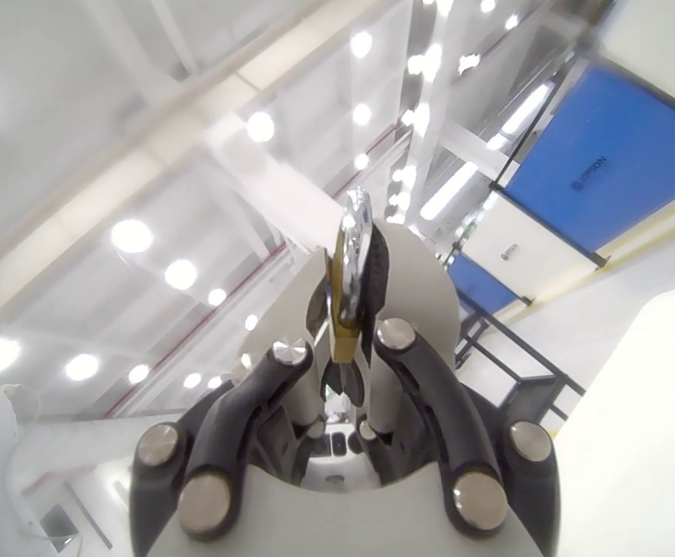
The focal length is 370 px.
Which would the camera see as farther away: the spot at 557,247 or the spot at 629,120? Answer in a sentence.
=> Between the spot at 557,247 and the spot at 629,120, the one lying at greater depth is the spot at 557,247.
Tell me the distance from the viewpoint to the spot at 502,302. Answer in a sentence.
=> The z-distance from the camera to the spot at 502,302 is 4.05 meters.
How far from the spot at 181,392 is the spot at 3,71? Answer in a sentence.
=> The straight-line distance between the spot at 3,71 and the spot at 181,392 is 5.19 meters.
